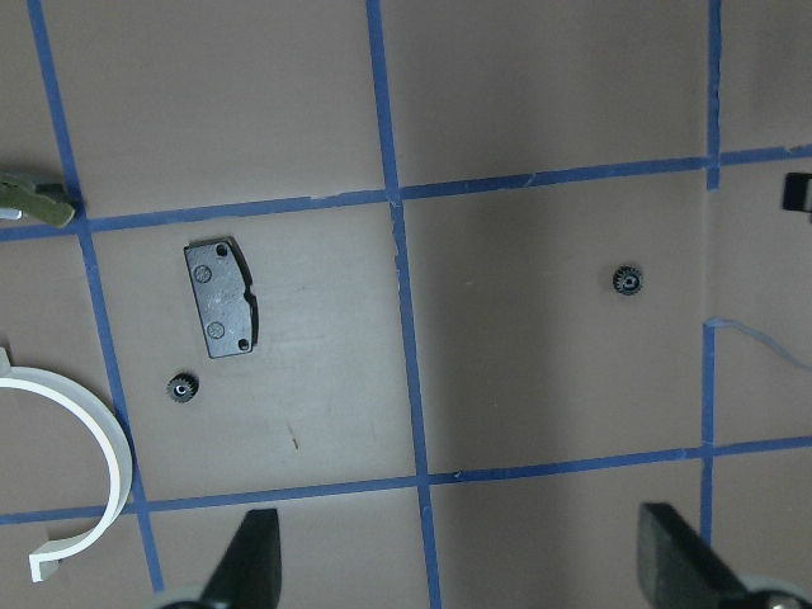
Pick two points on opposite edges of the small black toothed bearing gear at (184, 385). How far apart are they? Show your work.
True span: about 2.4 cm
Edge pixels: (171, 398), (194, 376)
Span in pixels = sqrt((194 - 171)^2 + (398 - 376)^2) = 32 px
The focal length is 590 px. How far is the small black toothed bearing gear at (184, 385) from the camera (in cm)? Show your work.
Distance = focal length * true span / span in pixels = 590 * 2.4 / 32 = 44.2 cm
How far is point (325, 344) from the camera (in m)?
0.47
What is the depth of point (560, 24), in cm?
42.0
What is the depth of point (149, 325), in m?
0.47
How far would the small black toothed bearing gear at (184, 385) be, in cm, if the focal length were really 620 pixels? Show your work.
Distance = focal length * true span / span in pixels = 620 * 2.4 / 32 = 46.5 cm
